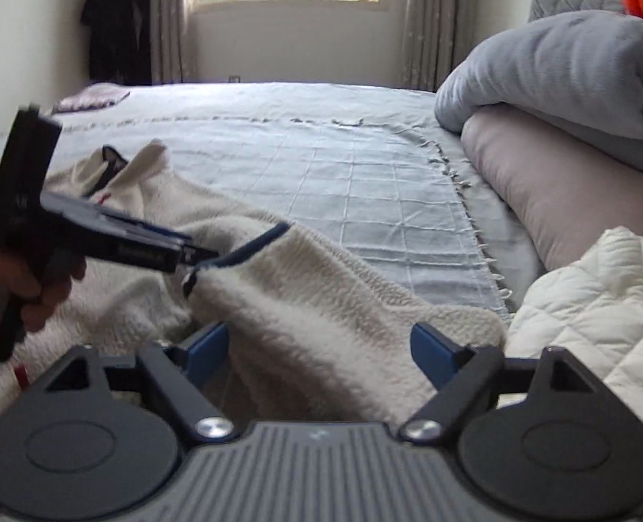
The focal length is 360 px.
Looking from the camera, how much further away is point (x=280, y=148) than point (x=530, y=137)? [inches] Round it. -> 10
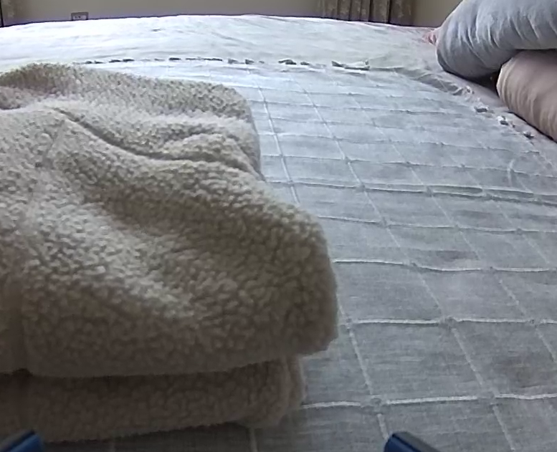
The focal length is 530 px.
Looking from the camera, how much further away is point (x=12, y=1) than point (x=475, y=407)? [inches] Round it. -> 74
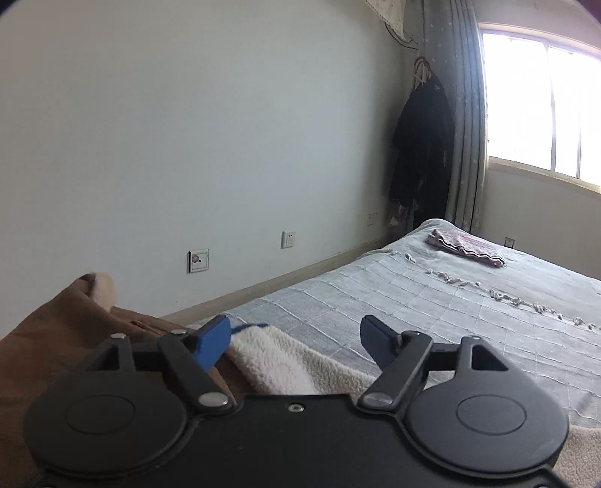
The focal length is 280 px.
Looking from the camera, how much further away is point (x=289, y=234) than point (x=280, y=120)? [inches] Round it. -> 9
